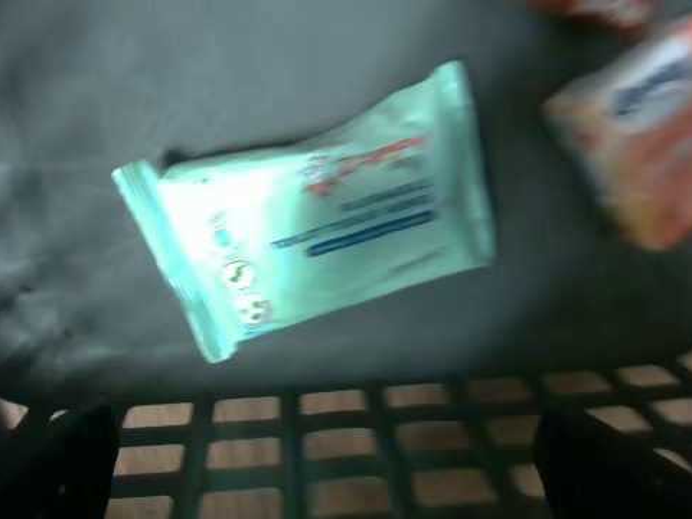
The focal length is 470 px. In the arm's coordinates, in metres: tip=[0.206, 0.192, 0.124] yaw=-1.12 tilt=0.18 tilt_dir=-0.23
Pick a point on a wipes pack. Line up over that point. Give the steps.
Wipes pack: pixel (297, 229)
Going straight down, the gripper lands at: (292, 278)
Offset right in the picture: about 0.002 m
Offset up in the picture: about 0.019 m
Picture right, in the arm's axes = (cos(yaw), sin(yaw)) = (cos(-1.12), sin(-1.12)) = (0.436, -0.900)
Picture up, in the arm's axes = (-sin(yaw), cos(yaw)) = (0.900, 0.436)
Move = offset right * picture right + offset up * picture up = 0.002 * (0.436, -0.900) + 0.019 * (0.900, 0.436) = (0.018, 0.006) m
Target = tip + move = (0.206, 0.192) + (0.018, 0.006) = (0.224, 0.198) m
Distance to move = sqrt(0.018^2 + 0.006^2) = 0.019 m
Lined up already (within 0.02 m)? 0.019 < 0.02, so yes
